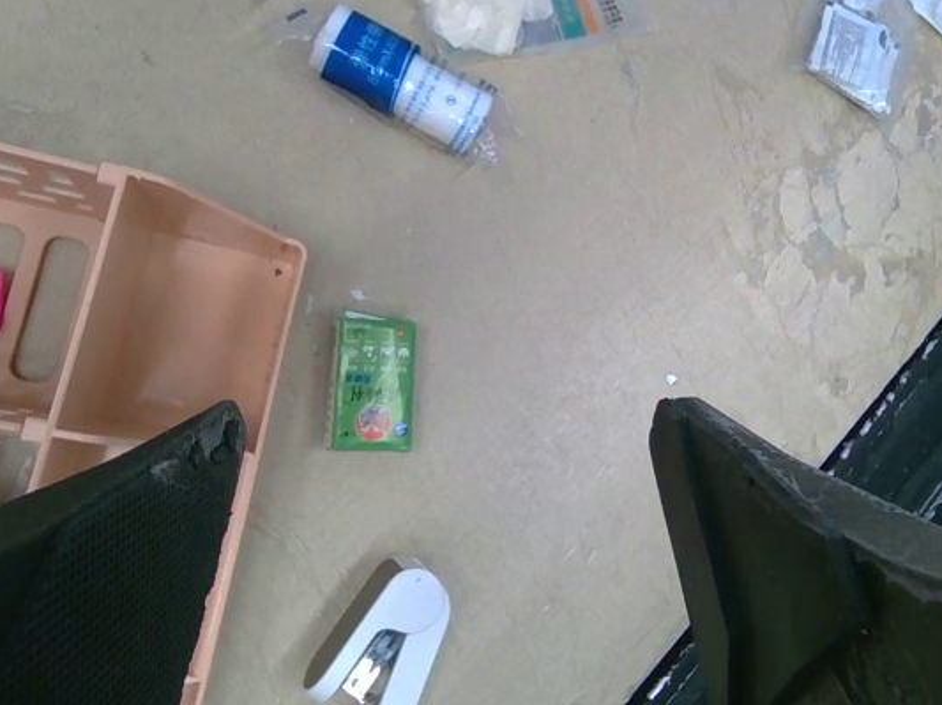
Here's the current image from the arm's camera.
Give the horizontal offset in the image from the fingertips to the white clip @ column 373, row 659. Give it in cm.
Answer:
left: 4.4 centimeters
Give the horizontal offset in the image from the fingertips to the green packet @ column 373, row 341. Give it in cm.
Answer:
left: 4.7 centimeters
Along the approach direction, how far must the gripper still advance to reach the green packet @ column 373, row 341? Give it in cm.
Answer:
12.1 centimeters
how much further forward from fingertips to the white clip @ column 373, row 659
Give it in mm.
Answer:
13 millimeters
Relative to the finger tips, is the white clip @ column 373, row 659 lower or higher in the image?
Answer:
lower
